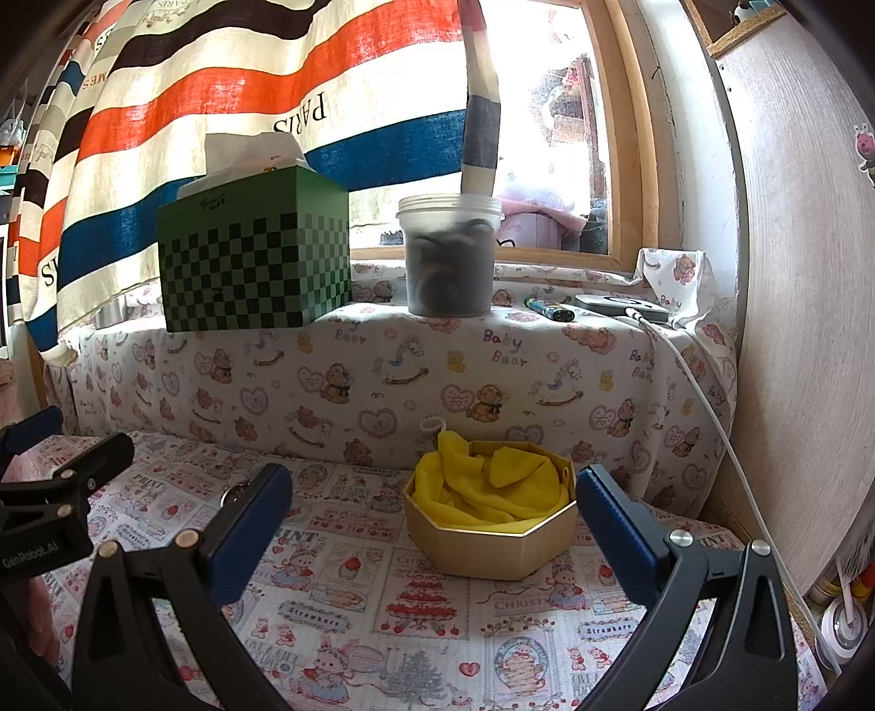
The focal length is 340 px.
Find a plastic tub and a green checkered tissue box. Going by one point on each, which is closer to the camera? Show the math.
Plastic tub: at (448, 231), depth ≈ 25.6 cm
Green checkered tissue box: at (256, 250), depth ≈ 23.0 cm
Compare the depths: 23.0 < 25.6
Answer: green checkered tissue box
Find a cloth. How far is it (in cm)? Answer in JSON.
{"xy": [506, 492], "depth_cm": 24.0}
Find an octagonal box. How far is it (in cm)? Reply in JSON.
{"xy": [466, 554], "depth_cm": 17.5}
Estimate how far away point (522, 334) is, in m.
0.256
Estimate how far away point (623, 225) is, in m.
0.362
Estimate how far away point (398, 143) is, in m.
0.266
